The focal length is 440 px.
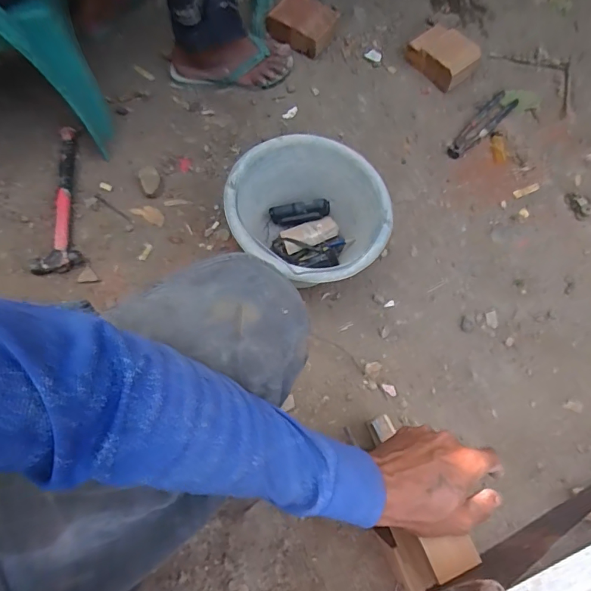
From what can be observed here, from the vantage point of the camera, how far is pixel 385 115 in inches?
35.03

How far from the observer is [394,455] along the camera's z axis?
400 mm

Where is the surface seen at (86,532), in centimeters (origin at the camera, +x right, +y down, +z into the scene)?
(-18.8, 21.4, 39.3)

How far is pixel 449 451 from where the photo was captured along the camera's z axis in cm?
39.9

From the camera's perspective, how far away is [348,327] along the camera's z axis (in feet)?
2.497

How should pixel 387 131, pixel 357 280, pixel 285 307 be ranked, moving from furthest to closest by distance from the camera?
pixel 387 131 > pixel 357 280 > pixel 285 307

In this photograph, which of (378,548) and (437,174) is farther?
(437,174)

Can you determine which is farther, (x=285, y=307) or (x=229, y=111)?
(x=229, y=111)

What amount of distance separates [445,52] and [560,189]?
0.363 metres

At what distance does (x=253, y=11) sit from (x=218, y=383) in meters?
0.934

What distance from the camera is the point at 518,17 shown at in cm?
90.7

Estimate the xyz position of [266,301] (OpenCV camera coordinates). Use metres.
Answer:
(-0.023, 0.005, 0.346)

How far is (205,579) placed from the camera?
2.051 feet

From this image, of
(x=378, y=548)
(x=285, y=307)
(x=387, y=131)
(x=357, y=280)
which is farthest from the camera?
(x=387, y=131)

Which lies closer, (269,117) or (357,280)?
(357,280)

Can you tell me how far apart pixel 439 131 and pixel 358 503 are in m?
0.764

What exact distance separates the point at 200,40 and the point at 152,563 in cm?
82.5

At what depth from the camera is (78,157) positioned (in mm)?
848

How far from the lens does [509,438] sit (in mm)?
691

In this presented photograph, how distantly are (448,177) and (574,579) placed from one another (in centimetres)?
66.0

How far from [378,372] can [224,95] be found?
63.5cm

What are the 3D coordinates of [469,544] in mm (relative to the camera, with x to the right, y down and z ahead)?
(161, 232, 404)

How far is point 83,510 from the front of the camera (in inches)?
14.96
